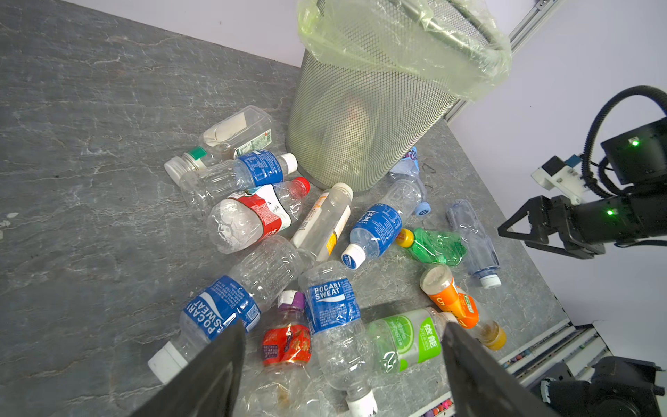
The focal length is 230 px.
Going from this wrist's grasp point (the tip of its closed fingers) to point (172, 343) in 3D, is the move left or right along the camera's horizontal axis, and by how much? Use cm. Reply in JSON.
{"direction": "left", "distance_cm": 15.1}

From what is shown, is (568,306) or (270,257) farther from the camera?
(568,306)

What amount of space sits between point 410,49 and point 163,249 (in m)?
0.347

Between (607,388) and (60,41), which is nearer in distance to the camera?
(607,388)

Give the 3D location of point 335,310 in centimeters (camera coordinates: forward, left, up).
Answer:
(27.7, 0.3, -11.6)

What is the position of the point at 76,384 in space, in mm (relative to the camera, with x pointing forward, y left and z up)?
(208, 231, -148)

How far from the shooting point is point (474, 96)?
11.46 inches

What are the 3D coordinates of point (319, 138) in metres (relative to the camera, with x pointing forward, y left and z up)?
(0.372, 0.029, 0.099)

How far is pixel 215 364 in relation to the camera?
7.4 cm

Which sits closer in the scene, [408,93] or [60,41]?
[408,93]

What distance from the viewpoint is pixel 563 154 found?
2.084ft

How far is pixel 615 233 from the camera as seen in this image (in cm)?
30.9

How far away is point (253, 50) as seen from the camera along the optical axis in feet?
1.859

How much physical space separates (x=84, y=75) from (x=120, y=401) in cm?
42.4

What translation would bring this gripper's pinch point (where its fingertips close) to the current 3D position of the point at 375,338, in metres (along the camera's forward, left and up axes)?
(0.197, -0.047, -0.104)

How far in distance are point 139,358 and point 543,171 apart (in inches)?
24.04

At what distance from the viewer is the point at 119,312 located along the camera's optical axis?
0.242 m

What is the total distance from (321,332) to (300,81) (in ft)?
1.086

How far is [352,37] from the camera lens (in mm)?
251

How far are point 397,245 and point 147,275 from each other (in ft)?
1.245

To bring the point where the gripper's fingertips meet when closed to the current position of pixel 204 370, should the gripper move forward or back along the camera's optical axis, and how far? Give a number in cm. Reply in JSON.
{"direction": "back", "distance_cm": 2.5}

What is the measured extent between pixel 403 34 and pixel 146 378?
39.4cm

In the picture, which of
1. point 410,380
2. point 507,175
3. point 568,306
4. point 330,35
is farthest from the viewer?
point 507,175

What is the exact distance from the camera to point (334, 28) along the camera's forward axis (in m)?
0.257

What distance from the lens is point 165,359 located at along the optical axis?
206 millimetres

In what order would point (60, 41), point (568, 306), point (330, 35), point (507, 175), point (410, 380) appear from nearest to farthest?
1. point (330, 35)
2. point (410, 380)
3. point (60, 41)
4. point (568, 306)
5. point (507, 175)

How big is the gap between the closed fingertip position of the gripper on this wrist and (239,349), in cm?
3.7
